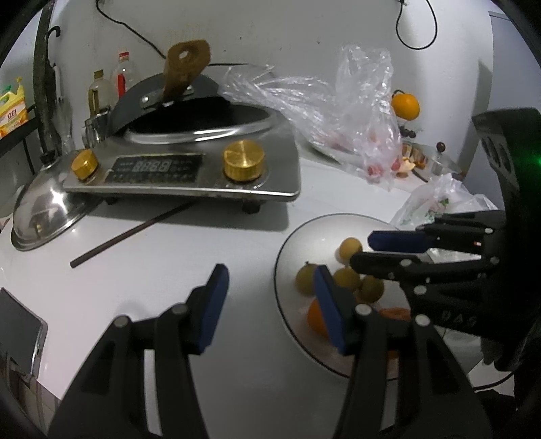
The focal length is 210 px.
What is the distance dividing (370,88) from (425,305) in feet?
1.180

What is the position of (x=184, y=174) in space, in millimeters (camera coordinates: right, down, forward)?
(-86, -45, 196)

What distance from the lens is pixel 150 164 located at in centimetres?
20.3

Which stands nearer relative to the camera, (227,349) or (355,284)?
(227,349)

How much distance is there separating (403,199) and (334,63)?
0.459m

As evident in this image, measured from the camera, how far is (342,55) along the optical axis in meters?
0.310

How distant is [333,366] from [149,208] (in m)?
0.276

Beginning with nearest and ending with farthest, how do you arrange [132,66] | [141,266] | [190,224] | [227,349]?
1. [227,349]
2. [141,266]
3. [190,224]
4. [132,66]

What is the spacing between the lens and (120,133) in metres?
0.268

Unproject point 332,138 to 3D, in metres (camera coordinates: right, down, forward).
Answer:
(0.123, -0.154, 0.369)

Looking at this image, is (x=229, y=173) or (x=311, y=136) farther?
(x=311, y=136)

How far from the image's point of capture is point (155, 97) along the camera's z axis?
262 millimetres

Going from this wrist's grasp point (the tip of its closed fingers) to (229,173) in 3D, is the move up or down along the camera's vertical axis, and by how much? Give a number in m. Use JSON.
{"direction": "up", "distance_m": 0.075}

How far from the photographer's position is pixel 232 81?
0.317 meters

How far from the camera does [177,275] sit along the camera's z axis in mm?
182

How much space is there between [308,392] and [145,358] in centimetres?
12.8

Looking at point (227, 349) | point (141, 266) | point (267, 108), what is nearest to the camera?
point (227, 349)

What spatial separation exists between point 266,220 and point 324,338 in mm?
159

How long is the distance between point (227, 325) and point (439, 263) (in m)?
0.159

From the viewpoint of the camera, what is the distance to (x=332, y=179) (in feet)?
1.165

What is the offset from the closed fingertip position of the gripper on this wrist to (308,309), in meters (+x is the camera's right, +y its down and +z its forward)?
(0.029, 0.033, 0.009)

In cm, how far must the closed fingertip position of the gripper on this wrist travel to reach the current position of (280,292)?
2.6

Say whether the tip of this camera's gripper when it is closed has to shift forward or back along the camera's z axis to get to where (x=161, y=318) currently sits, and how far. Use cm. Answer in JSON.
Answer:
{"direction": "back", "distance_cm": 6.2}

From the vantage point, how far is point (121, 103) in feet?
0.906

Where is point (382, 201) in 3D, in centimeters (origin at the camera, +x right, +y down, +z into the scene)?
(19.3, -2.9, 31.7)

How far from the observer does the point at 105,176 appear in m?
0.190
